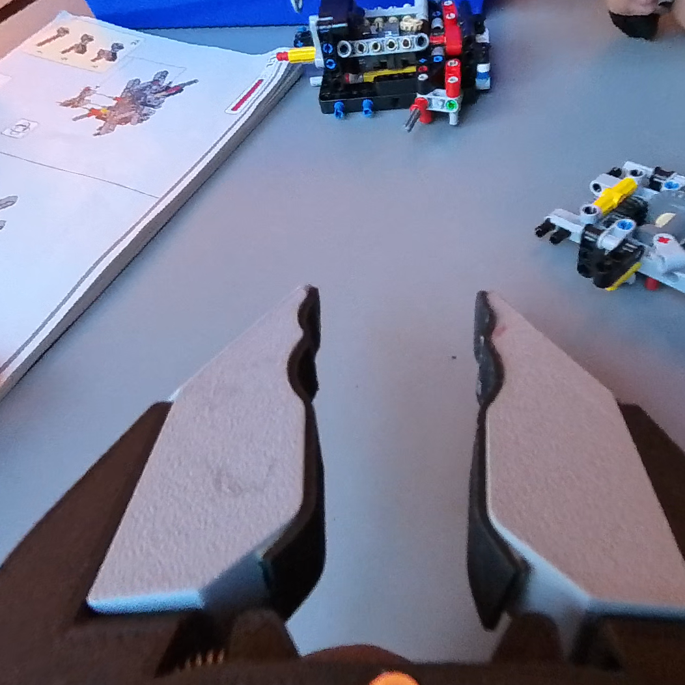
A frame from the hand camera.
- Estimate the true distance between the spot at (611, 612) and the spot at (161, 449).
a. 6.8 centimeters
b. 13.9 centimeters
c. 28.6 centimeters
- a. 6.8 centimeters
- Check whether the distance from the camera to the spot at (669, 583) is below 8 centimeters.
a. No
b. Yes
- b. Yes
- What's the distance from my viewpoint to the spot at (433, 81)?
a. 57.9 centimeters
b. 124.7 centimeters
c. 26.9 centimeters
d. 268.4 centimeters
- c. 26.9 centimeters
